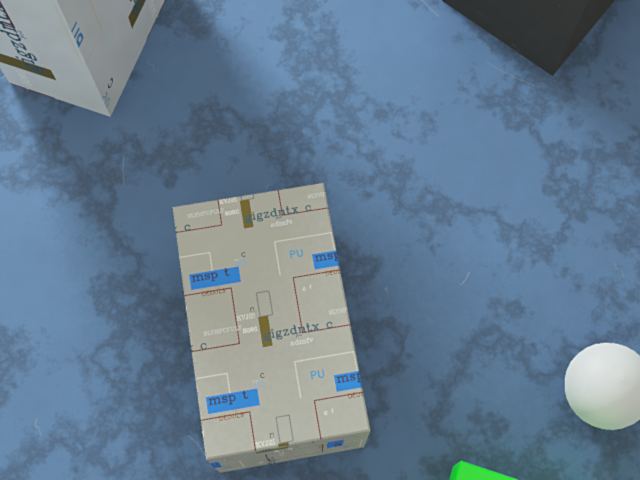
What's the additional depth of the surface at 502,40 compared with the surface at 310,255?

approximately 10.9 cm

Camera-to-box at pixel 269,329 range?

approximately 44.3 cm

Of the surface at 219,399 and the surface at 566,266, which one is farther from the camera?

the surface at 566,266

